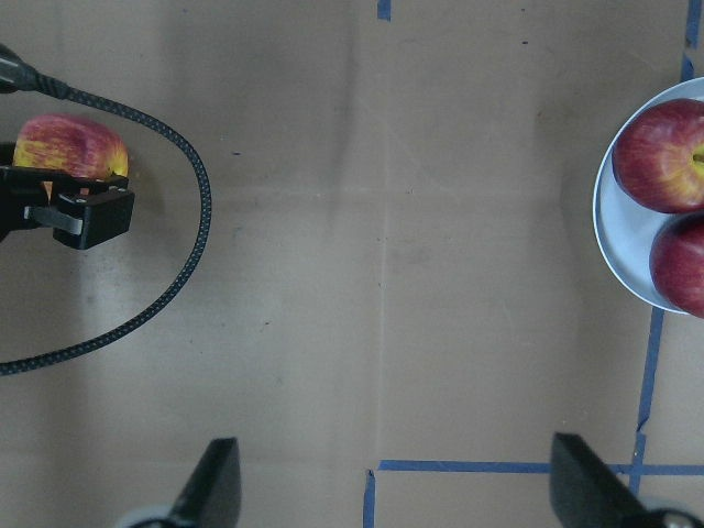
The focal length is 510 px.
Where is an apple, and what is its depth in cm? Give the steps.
Position in the image: (658, 151)
Edges: (658, 105), (658, 210)
Size in the image = 210 - 105 = 105 px
Actual size ~ 7.3 cm
Distance from the camera = focal length * actual size / size in the image = 510 * 7.3 / 105 = 35.5 cm
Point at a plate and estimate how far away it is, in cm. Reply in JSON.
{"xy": [627, 228], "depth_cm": 40.8}
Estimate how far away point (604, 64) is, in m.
0.39
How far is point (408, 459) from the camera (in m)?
0.45
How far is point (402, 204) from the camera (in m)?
0.41
